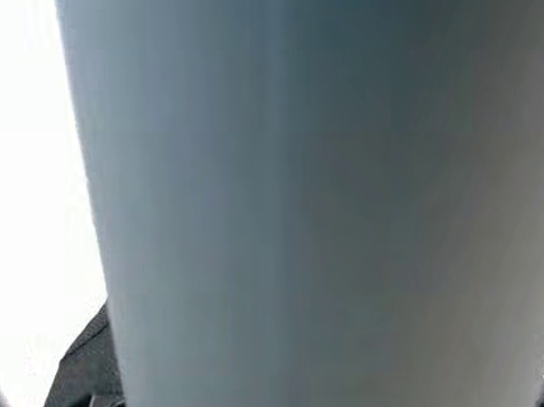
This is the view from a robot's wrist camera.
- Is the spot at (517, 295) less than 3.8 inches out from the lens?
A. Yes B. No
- A
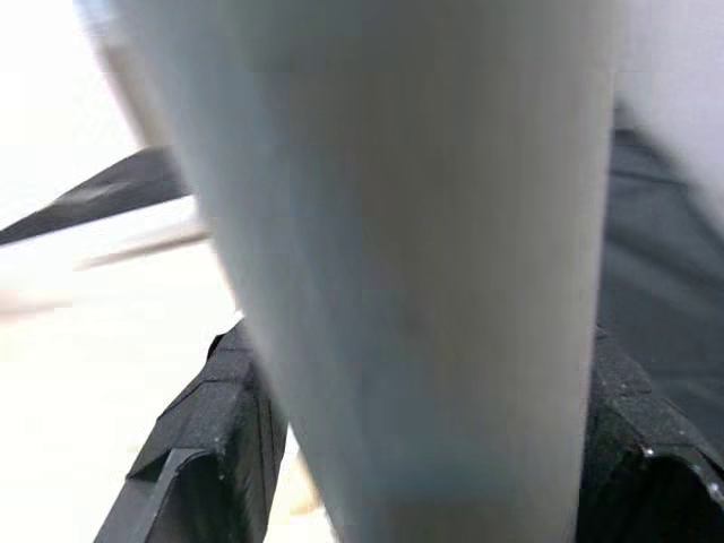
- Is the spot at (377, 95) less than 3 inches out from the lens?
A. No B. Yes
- B
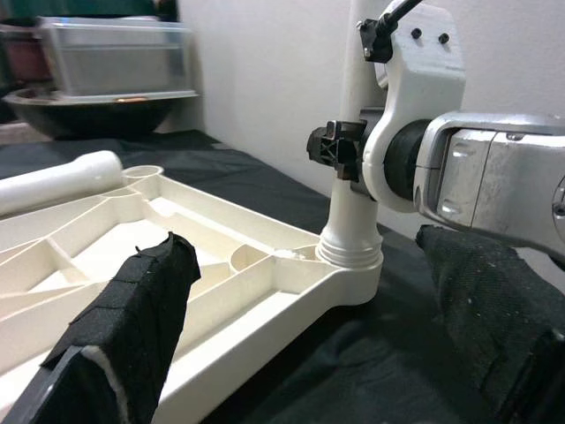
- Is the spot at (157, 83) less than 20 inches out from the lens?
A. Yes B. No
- B
